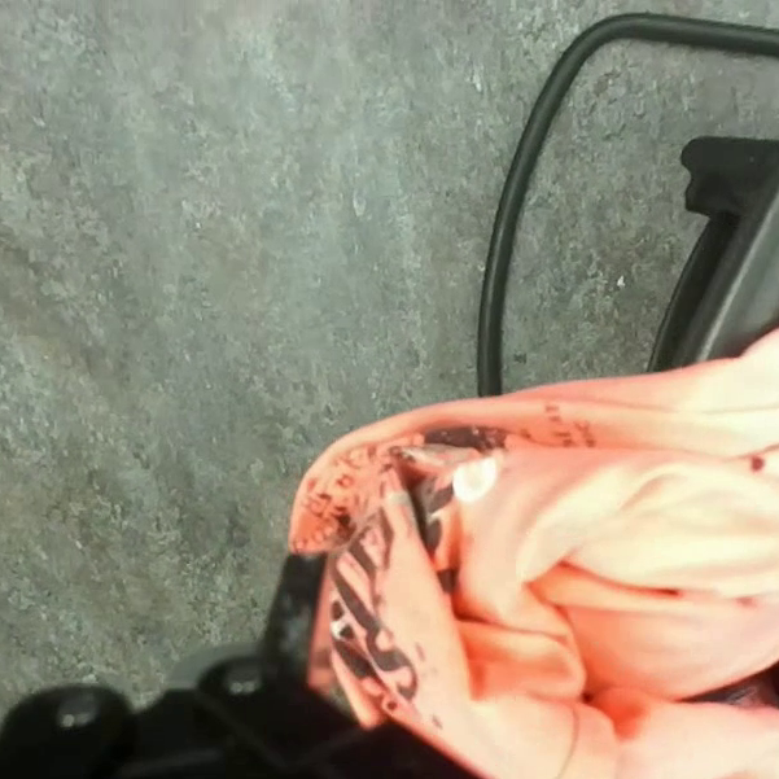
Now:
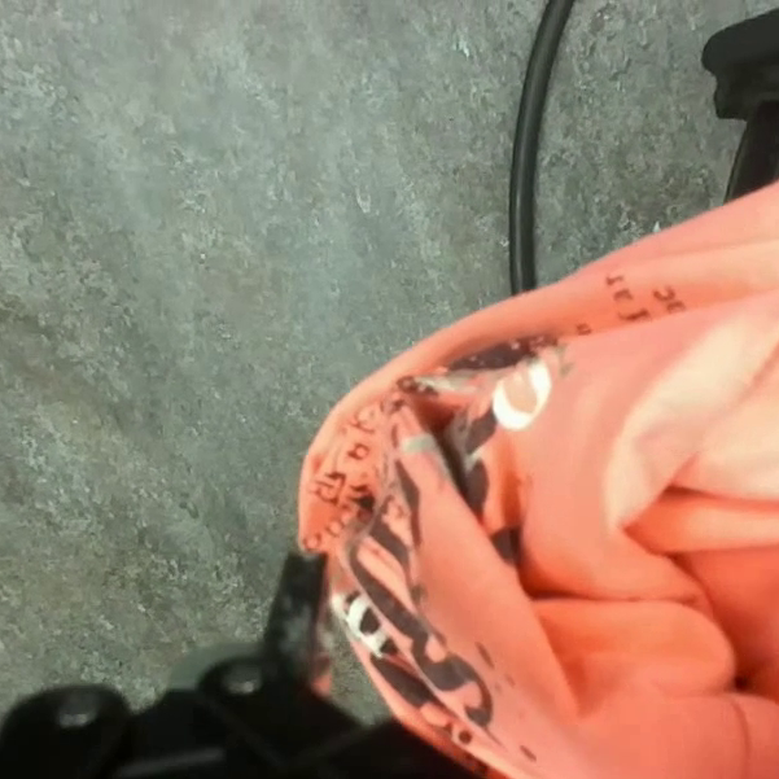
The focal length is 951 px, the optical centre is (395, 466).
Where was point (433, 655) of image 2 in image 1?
[381, 645]
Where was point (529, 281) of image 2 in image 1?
[496, 309]
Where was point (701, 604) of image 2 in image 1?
[569, 642]
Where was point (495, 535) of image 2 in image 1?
[440, 572]
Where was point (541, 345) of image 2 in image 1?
[493, 441]
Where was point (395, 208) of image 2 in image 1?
[388, 216]
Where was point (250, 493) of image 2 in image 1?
[203, 454]
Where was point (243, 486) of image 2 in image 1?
[196, 447]
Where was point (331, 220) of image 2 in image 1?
[325, 216]
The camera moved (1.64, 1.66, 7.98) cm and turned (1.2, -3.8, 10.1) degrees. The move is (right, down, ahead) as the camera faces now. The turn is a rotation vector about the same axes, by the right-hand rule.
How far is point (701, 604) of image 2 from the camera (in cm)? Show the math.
Match in image 1: (569, 642)
Lens distortion: small
Corrected for the turn = (569, 642) rotated by (-1.2, 3.8, -10.1) degrees = (666, 626)
Parallax in x = 666 − 701 = -35 px
Pixels from centre = 666 − 395 = 271 px
Depth = (focal length × move right − pixels from centre × move ahead) ÷ parallax = (951 × 1.64 − 271 × 7.98) ÷ (-35) = (1559.64 − 2162.58) ÷ (-35) = -602.94 ÷ (-35) = 17.2 cm
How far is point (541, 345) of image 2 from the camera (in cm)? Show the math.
Match in image 1: (493, 441)
Lens distortion: small
Corrected for the turn = (493, 441) rotated by (-1.2, 3.8, -10.1) degrees = (553, 438)
Parallax in y = 438 − 345 = 93 px
Pixels from centre = 438 − 466 = -28 px
Depth = (focal length × move down − pixels from centre × move ahead) ÷ parallax = (951 × 1.66 − (-28) × 7.98) ÷ 93 = (1578.66 − (-223.44)) ÷ 93 = 1802.1 ÷ 93 = 19.4 cm
